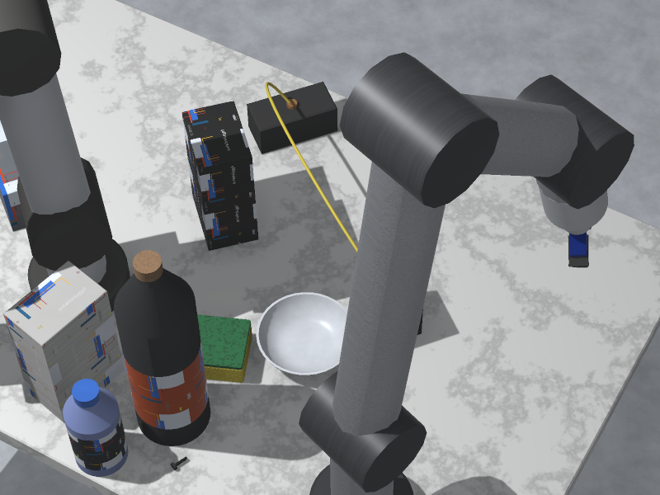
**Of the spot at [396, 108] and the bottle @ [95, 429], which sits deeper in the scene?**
The bottle @ [95, 429].

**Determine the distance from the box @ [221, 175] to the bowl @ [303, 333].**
0.22 m.

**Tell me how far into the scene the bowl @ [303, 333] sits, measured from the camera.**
1.95 m.

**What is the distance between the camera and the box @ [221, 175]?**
1.92 m.

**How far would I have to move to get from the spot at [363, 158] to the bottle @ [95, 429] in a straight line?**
0.57 m.

